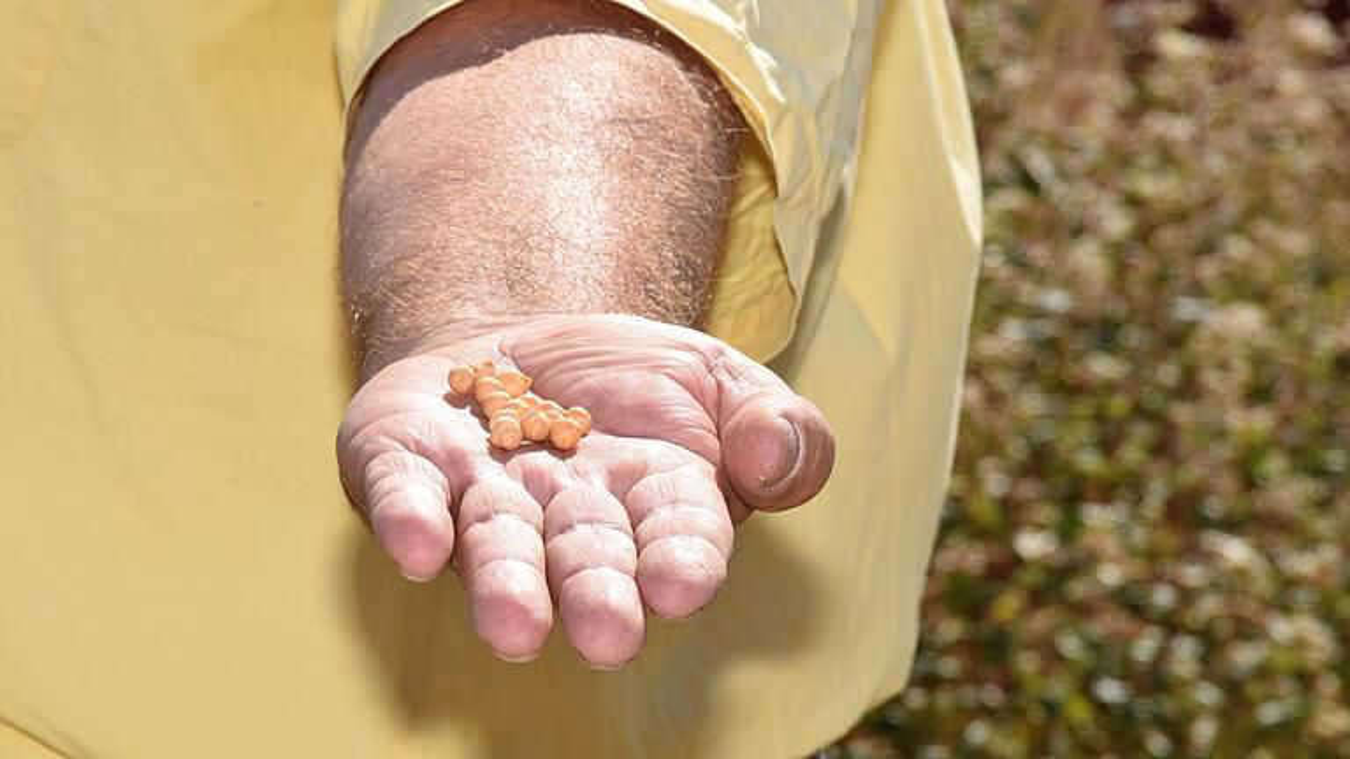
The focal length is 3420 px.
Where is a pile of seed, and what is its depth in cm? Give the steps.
Location: (519, 408)
Endpoints: (450, 373), (580, 440)
Span in pixels = √((580 − 450)² + (440 − 373)²) = 146 px
Actual span ≈ 3.5 cm
Depth = focal length × actual span ÷ span in pixels = 3420 × 3.5 ÷ 146 = 82.0 cm
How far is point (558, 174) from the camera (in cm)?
90.7
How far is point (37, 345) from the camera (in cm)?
98.2
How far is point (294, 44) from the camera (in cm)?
100.5
